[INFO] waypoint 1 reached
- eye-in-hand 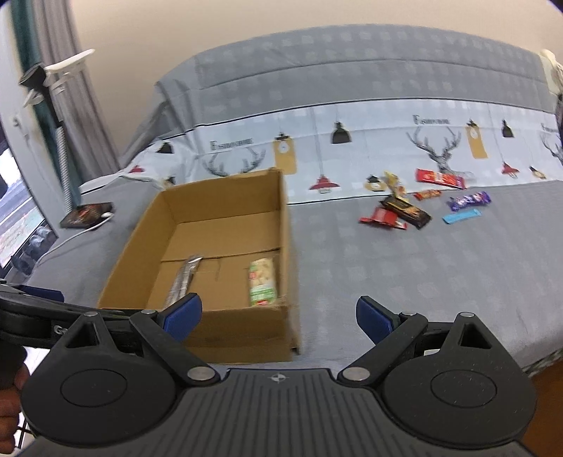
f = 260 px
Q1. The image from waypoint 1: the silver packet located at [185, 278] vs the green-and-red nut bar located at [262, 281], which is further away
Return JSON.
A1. {"result": "silver packet"}

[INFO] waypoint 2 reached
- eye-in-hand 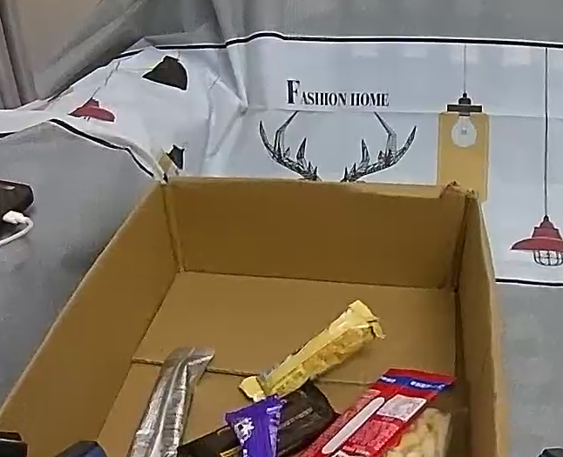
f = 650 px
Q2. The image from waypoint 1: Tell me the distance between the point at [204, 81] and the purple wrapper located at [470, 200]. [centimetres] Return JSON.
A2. {"result_cm": 81.7}

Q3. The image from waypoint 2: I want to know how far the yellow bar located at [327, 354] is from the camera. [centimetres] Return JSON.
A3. {"result_cm": 47.9}

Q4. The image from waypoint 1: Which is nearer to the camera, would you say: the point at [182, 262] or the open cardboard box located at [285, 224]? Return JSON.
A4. {"result": "open cardboard box located at [285, 224]"}

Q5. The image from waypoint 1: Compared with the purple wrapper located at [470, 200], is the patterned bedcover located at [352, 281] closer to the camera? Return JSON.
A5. {"result": true}

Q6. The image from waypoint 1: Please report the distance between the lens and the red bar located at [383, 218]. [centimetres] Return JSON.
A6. {"result_cm": 52.9}

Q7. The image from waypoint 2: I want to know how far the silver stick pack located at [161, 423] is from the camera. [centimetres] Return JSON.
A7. {"result_cm": 45.4}

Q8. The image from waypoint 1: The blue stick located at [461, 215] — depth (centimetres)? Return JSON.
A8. {"result_cm": 50.0}

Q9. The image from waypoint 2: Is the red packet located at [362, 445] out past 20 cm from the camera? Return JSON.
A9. {"result": true}

